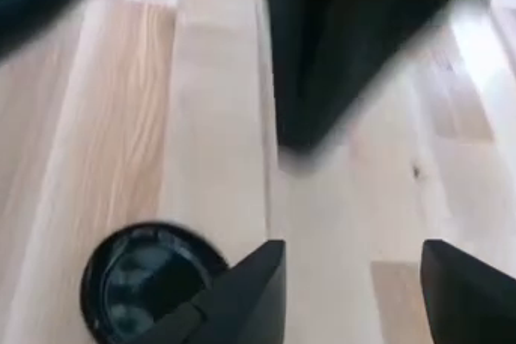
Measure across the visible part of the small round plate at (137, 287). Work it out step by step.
Real size ≈ 4.8 cm
Opposite edges: (83, 315), (195, 234)
Apparent size = √((195 - 83)² + (315 - 234)²) = 138 px
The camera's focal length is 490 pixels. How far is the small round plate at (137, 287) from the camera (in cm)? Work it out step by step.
Depth = focal length × real size / apparent size = 490 × 4.8 / 138 = 17.0 cm
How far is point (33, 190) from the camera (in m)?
0.185
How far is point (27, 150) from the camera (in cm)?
19.3
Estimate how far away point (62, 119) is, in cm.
20.6
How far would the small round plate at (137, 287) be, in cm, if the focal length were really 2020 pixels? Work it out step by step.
Depth = focal length × real size / apparent size = 2020 × 4.8 / 138 = 70.3 cm
